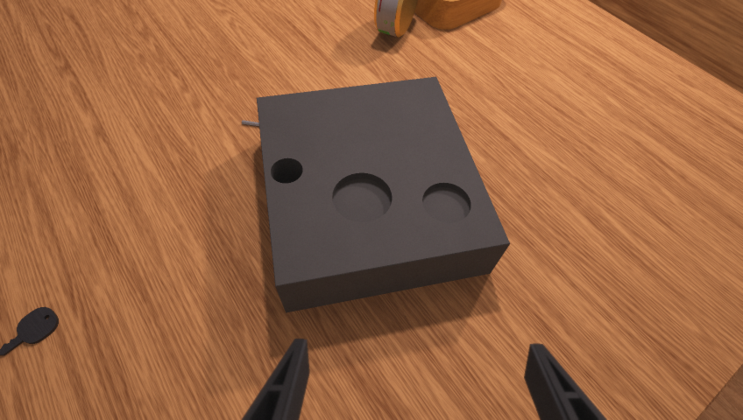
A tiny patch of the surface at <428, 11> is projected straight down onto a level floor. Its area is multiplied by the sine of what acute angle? 0 degrees
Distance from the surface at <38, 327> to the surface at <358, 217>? 27.9cm
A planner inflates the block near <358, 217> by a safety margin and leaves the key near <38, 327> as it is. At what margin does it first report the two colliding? 18.6cm
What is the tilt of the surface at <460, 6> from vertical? 0 degrees
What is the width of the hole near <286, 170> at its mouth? 2.8cm
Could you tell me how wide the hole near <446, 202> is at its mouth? 4.2cm
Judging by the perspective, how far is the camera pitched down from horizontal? 57 degrees
